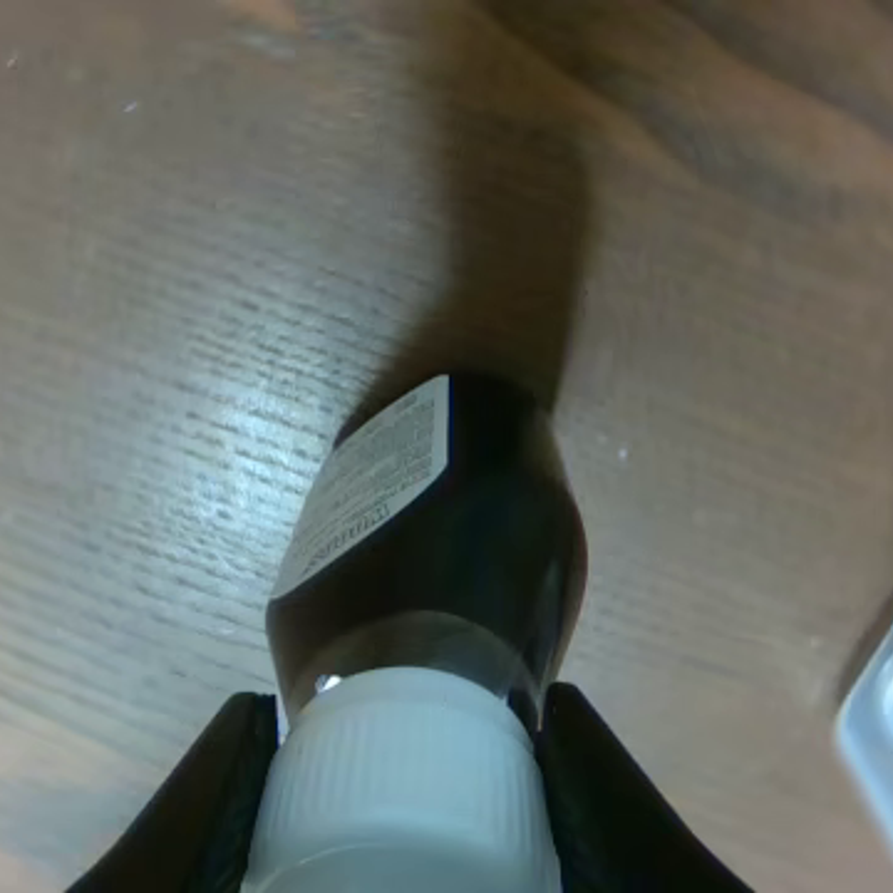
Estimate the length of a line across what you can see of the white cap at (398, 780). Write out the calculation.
Physical span ≈ 2.5 cm
Endpoints: (269, 780), (539, 780)
Apparent span = 539 - 269 = 270 px
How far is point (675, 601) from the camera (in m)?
0.182
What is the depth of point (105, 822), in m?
0.221
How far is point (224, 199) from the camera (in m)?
0.158
